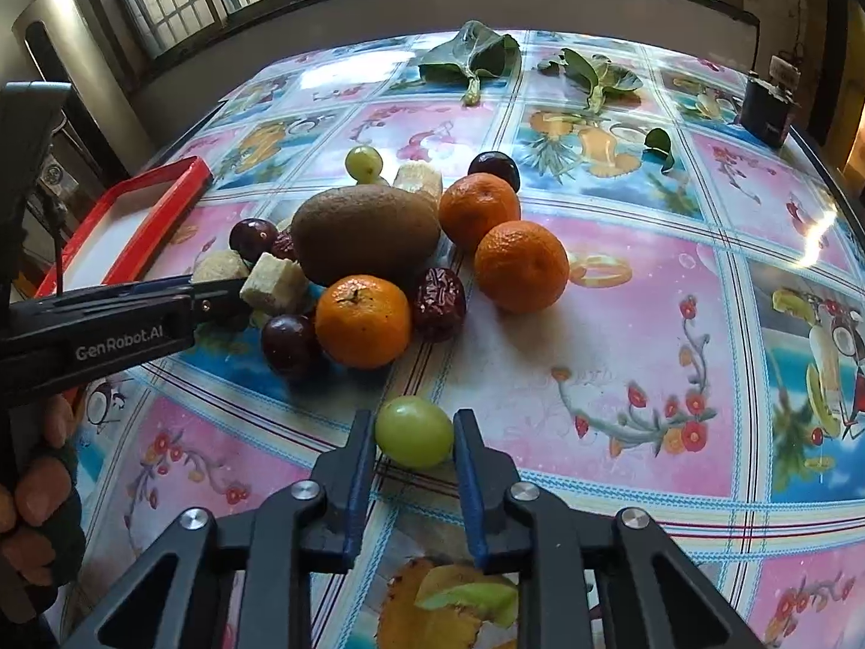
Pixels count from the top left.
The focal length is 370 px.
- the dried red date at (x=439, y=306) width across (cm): 2.0
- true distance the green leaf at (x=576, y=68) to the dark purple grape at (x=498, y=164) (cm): 20.1
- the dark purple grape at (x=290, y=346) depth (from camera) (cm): 13.5
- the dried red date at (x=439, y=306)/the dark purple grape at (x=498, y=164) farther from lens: dark purple grape
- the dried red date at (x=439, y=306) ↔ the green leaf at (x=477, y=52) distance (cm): 32.4
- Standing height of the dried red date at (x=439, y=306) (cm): 1.8
